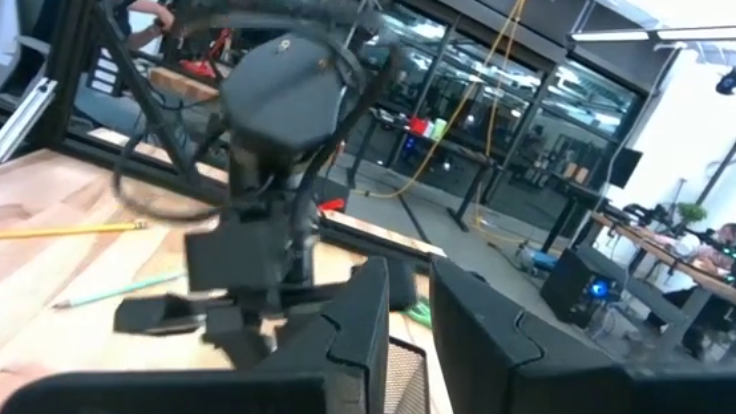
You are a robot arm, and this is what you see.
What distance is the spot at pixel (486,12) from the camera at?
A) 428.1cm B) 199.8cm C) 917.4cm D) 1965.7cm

A

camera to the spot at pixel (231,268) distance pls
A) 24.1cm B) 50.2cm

A

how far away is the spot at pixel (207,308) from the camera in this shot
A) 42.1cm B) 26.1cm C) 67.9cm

B

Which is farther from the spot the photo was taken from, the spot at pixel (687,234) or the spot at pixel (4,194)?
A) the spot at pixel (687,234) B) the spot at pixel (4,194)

A

